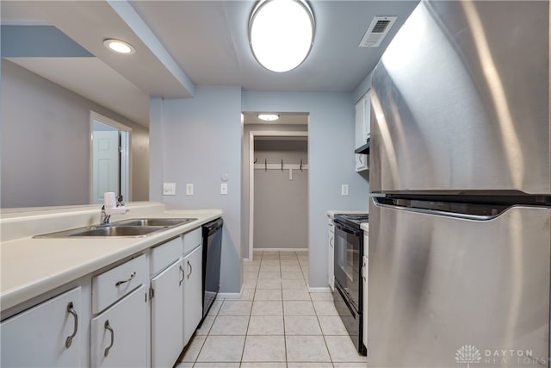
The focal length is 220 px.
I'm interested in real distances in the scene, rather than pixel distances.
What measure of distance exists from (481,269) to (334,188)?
2.25 metres

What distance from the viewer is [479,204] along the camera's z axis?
40cm

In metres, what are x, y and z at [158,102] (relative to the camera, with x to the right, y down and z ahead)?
(-1.27, -0.88, 2.44)

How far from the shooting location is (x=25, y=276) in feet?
1.96

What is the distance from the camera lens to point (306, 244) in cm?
424

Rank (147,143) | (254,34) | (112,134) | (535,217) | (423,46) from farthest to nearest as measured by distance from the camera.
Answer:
1. (147,143)
2. (112,134)
3. (254,34)
4. (423,46)
5. (535,217)

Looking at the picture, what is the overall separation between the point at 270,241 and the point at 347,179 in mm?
2229

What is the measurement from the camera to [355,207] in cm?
259

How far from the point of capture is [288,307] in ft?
7.23

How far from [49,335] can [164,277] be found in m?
0.62

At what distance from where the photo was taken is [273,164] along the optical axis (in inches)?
168

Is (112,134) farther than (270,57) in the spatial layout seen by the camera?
Yes

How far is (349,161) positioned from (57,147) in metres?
3.23

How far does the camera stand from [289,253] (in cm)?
416

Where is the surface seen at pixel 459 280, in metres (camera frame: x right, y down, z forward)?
(0.34, 0.18, 0.41)

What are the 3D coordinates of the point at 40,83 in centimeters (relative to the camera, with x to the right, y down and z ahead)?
(-239, -103, 229)

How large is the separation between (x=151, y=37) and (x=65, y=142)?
185 cm

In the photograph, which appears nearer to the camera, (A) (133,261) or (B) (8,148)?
(A) (133,261)

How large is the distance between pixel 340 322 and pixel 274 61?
217cm

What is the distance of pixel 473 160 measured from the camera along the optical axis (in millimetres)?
383

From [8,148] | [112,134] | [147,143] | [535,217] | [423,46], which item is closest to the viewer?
[535,217]

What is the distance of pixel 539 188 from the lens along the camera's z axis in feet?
1.00

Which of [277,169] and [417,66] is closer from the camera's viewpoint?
[417,66]
